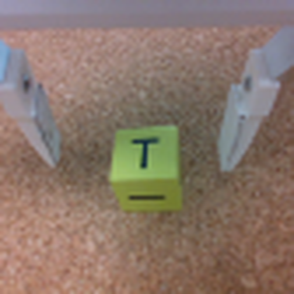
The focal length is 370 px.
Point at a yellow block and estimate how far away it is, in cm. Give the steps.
Pixel: (145, 169)
Opposite edges: (145, 127), (145, 208)
Size in the image = 208 - 127 = 81 px
Physical size ≈ 4.4 cm
Depth = focal length × physical size / size in the image = 370 × 4.4 / 81 = 20.1 cm
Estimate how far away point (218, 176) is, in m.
0.219
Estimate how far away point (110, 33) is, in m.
0.329
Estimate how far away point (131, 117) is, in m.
0.260
